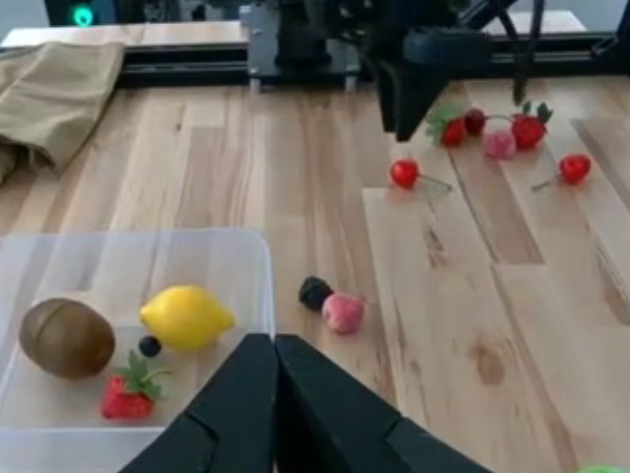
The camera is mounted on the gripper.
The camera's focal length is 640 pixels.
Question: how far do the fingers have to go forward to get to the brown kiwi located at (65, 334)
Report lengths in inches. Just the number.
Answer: 10.5

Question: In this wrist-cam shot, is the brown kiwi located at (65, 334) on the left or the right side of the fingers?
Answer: left

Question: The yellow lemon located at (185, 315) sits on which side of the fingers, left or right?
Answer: left

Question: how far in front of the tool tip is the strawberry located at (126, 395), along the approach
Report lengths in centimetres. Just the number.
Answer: 26.1

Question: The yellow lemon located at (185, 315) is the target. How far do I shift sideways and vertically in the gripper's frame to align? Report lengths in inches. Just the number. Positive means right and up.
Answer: -1.5, -4.9

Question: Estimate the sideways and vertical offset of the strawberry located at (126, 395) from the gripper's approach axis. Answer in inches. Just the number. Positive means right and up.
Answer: -2.9, -6.7

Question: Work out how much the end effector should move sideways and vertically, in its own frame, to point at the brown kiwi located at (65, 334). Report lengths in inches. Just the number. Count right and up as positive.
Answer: -4.4, -5.1

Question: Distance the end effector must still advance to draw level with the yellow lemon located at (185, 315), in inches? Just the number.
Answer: 11.4

